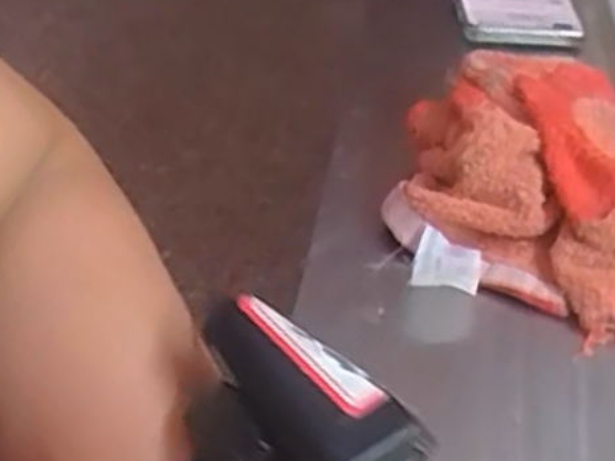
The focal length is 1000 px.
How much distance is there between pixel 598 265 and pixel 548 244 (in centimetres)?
2.5

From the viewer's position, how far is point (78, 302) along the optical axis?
30.0cm

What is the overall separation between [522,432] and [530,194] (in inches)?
4.33

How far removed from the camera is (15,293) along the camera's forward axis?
0.305m

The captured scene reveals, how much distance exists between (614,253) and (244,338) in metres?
0.216

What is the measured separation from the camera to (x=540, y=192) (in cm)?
43.9

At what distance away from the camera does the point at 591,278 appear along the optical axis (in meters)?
0.425

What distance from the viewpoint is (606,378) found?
0.417 metres

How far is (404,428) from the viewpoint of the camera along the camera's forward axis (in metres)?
0.242

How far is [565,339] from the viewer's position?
43.1 cm

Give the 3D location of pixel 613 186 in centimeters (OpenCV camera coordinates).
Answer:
(13.7, -2.0, 43.6)

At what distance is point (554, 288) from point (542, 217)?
33mm

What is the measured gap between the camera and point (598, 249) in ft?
1.421

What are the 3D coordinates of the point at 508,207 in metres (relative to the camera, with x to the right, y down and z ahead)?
(0.090, -0.010, 0.440)

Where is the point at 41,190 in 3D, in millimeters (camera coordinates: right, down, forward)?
(-83, -13, 327)

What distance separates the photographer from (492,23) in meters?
0.571
